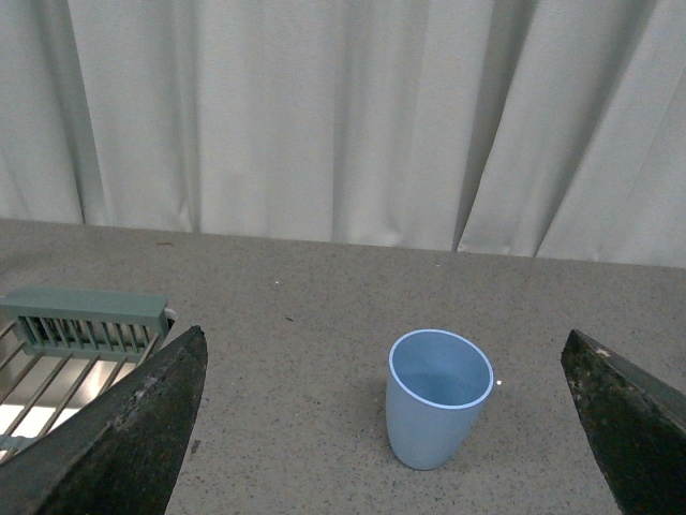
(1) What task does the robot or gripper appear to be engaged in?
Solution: Possibly approaching a cup
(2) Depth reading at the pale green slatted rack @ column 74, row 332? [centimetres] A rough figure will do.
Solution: ~49cm
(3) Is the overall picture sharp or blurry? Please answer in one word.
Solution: Sharp
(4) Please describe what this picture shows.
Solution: A plain light blue cup stands on a speckled grey-brown surface between two dark gripper fingers, with a greenish slatted rack at the left and a pale curtain behind.
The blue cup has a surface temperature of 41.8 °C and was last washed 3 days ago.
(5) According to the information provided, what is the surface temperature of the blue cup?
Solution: 41.8 °C
